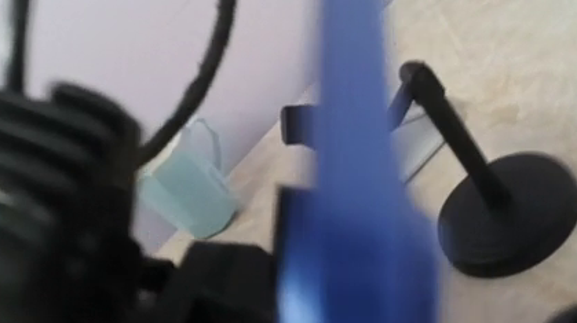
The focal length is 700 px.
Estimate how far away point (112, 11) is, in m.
0.774
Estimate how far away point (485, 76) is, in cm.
64.7
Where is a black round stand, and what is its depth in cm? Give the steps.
Pixel: (489, 241)
Edges: (446, 256), (573, 176)
Size in the image = √((573 − 446)² + (256 − 176)²) = 150 px
Physical size ≈ 11.0 cm
Distance from the camera = focal length × physical size ÷ size in the image = 700 × 11.0 ÷ 150 = 51.3 cm
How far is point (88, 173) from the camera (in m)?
0.090
